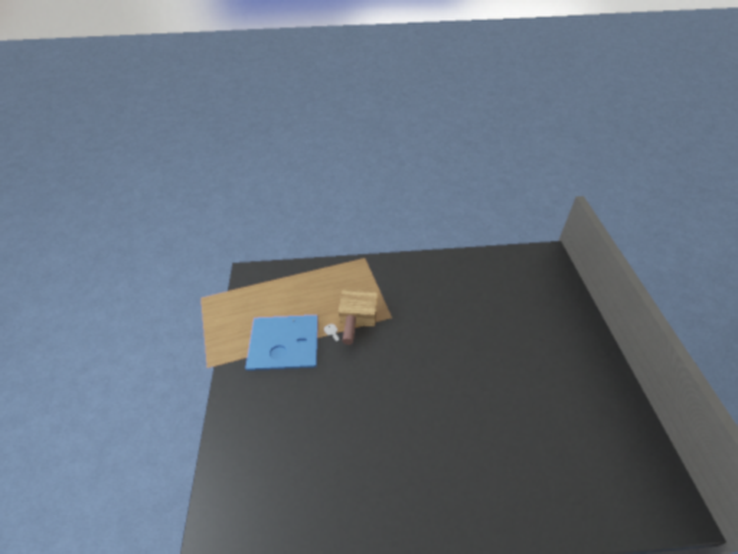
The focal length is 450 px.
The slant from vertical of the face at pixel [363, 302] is 90 degrees.
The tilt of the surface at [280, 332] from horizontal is 0 degrees.
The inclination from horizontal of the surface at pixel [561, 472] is 0 degrees.
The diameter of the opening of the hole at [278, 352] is 38 mm.
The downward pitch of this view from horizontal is 47 degrees.
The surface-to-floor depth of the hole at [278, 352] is 8 mm.
